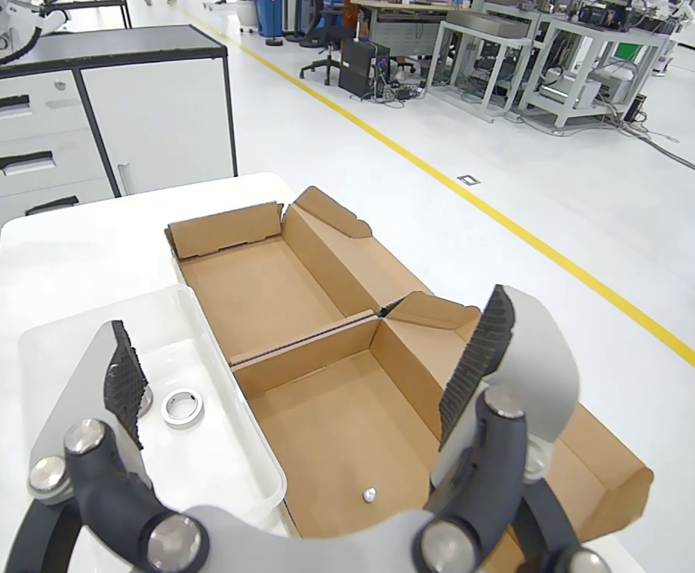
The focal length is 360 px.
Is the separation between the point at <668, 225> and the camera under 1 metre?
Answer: No.
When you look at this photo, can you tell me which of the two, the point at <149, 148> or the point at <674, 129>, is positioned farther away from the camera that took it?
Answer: The point at <674, 129>, by depth.
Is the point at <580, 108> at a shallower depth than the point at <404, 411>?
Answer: No.
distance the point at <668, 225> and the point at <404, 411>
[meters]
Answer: My estimate is 2.78 metres.
